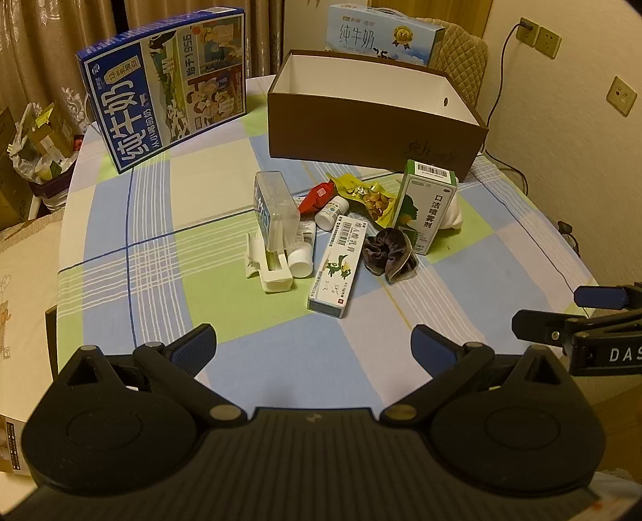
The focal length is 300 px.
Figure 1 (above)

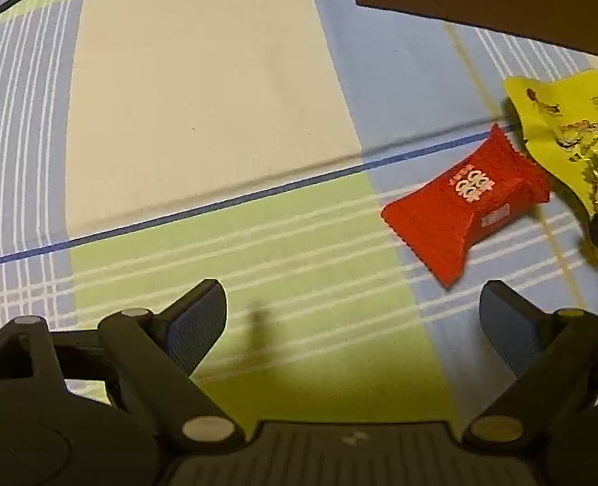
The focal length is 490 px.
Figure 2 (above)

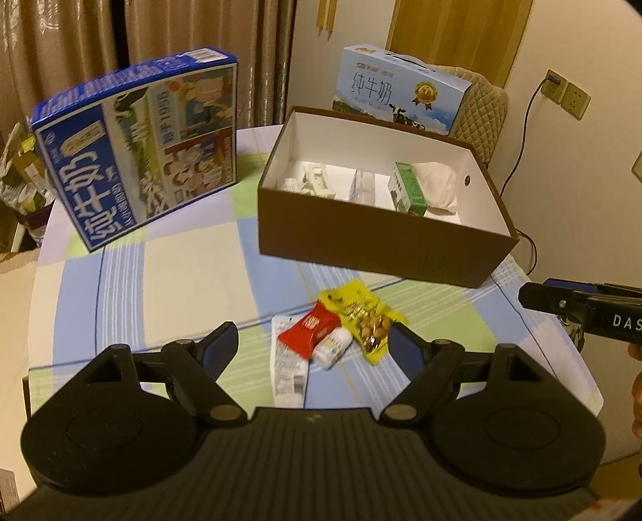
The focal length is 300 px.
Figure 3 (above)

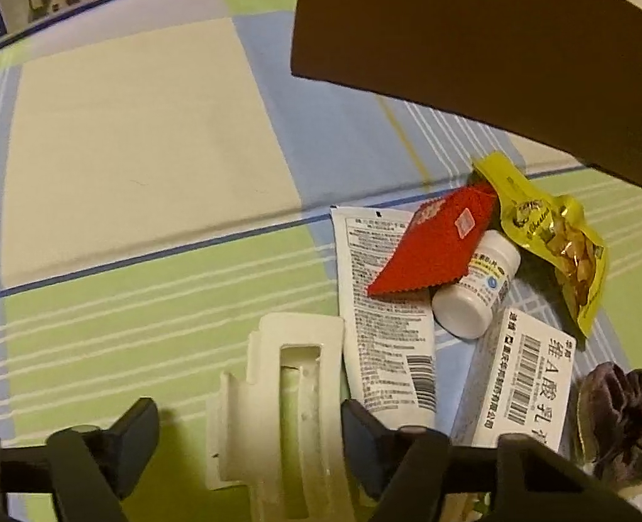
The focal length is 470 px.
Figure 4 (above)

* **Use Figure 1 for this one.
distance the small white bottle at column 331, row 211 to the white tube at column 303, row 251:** 2.9 in.
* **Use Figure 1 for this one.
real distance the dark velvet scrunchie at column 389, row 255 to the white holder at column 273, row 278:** 5.2 in.
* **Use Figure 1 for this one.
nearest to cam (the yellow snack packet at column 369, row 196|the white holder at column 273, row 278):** The white holder.
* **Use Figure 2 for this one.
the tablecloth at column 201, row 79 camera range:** 9.6 in.
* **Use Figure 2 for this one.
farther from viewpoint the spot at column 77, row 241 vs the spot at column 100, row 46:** The spot at column 100, row 46.
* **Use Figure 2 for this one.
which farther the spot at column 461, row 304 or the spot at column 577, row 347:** The spot at column 461, row 304.
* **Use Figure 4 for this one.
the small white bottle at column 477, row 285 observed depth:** 7.4 in.
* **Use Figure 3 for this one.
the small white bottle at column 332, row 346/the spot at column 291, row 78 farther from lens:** The spot at column 291, row 78.
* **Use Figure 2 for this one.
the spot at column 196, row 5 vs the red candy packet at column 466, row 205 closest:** The red candy packet at column 466, row 205.
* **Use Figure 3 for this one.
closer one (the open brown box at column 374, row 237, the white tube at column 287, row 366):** The white tube.
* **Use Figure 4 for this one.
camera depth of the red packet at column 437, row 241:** 7.2 in.
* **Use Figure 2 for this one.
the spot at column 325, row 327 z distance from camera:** 7.9 in.
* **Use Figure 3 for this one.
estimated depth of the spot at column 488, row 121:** 30.5 in.
